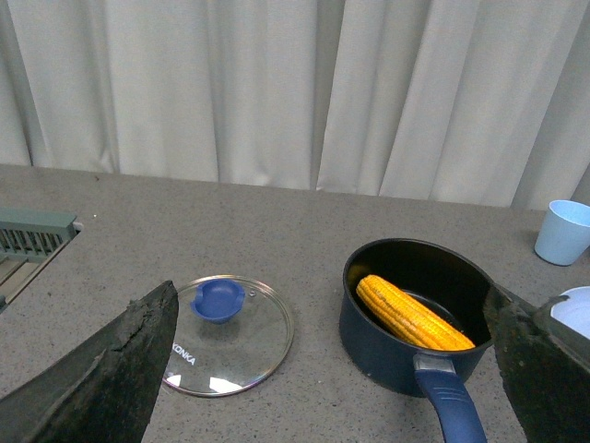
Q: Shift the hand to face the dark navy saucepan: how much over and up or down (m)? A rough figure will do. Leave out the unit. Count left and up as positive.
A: [-0.11, -0.19]
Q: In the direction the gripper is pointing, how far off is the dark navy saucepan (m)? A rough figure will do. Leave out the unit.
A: 0.10
